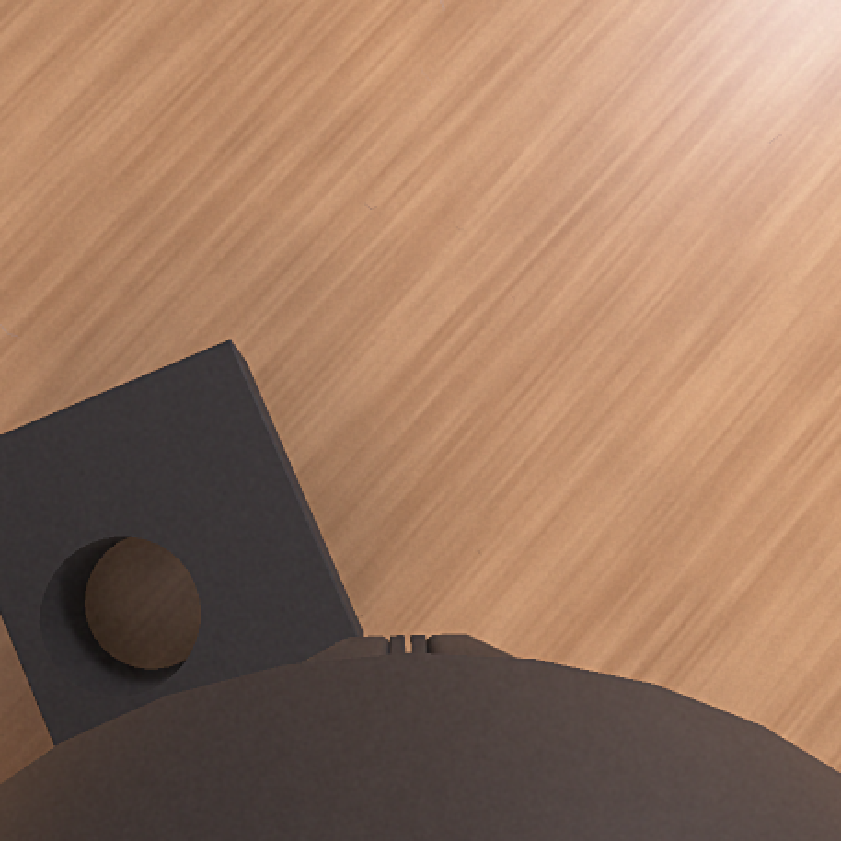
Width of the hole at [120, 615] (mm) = 33
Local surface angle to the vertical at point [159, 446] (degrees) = 90
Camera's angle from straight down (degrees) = 8
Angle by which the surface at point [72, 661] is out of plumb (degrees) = 0
